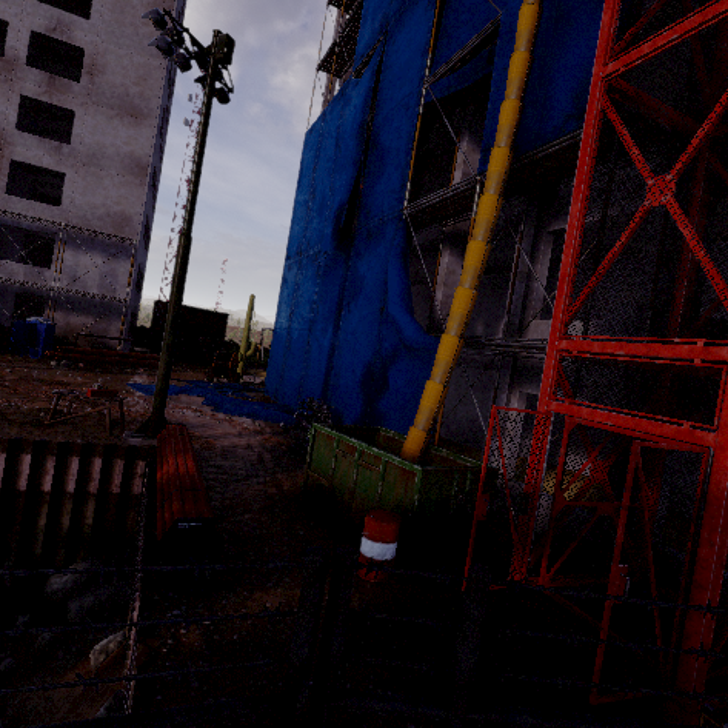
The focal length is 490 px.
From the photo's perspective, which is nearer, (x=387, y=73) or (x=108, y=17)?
(x=387, y=73)

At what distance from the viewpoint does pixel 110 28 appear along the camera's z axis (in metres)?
32.6

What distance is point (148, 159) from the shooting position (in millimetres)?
33977

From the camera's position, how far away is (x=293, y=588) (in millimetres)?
6800

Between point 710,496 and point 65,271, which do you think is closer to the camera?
point 710,496

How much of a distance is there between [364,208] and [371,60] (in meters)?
6.35

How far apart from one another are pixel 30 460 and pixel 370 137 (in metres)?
16.1

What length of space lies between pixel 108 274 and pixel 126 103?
37.2 ft

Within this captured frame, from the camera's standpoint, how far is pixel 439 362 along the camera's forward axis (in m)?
9.84

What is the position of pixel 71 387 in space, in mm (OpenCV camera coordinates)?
(-12307, 976, 21336)

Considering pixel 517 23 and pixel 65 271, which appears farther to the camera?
pixel 65 271

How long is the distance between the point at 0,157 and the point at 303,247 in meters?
20.6

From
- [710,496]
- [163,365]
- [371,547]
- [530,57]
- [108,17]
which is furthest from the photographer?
[108,17]

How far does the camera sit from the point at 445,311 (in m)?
16.0

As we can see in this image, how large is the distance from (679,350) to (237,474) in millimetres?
9706

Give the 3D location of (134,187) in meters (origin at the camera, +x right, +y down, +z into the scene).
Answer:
(-15.36, -11.91, 33.80)

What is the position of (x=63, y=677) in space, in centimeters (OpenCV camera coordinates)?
(-523, 549, 885)

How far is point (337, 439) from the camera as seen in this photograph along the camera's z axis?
9.82 m

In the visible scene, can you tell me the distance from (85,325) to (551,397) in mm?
33862

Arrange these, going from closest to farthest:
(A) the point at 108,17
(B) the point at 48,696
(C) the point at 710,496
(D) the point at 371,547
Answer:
(C) the point at 710,496
(D) the point at 371,547
(B) the point at 48,696
(A) the point at 108,17

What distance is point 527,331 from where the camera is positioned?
12.1 meters

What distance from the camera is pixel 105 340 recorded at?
111 feet

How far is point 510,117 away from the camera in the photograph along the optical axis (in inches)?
391
